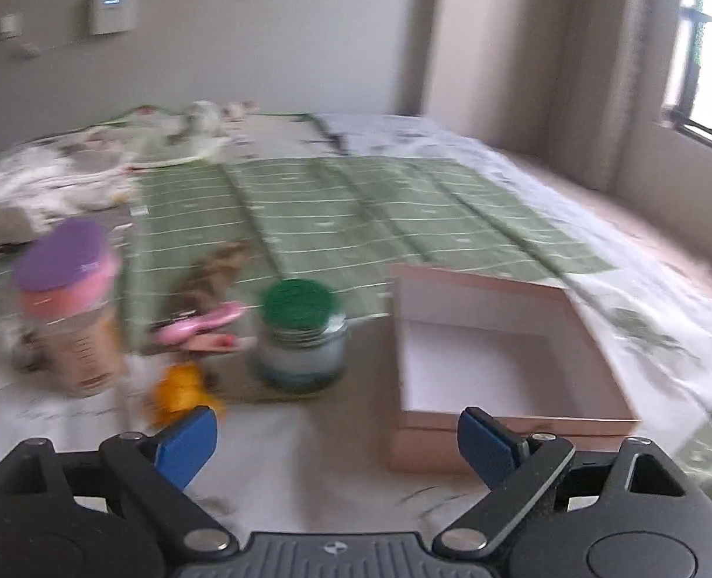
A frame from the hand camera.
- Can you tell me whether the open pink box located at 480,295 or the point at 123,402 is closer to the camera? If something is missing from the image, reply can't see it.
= point at 123,402
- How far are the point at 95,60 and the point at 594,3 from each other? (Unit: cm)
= 197.8
